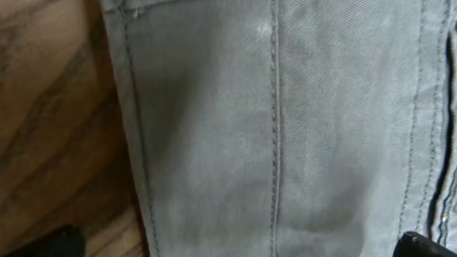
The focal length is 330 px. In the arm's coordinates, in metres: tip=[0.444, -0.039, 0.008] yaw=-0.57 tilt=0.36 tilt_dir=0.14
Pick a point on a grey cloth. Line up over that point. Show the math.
Grey cloth: pixel (339, 70)
Where the gripper would land: (224, 214)
Gap right in the picture ~ 0.040 m
Gap up in the picture ~ 0.048 m
Picture right, in the arm's axes = (cos(yaw), sin(yaw)) = (cos(-0.57), sin(-0.57)) = (0.842, -0.540)
Picture up, in the arm's axes = (-sin(yaw), cos(yaw)) = (0.540, 0.842)
Move = gap right * picture right + gap up * picture up = 0.040 * (0.842, -0.540) + 0.048 * (0.540, 0.842) = (0.060, 0.019) m
Target = tip + move = (0.444, -0.039) + (0.060, 0.019) = (0.504, -0.020) m
Distance to move = sqrt(0.060**2 + 0.019**2) = 0.063 m
Already lined up (within 0.02 m)? 0.063 >= 0.02, so no
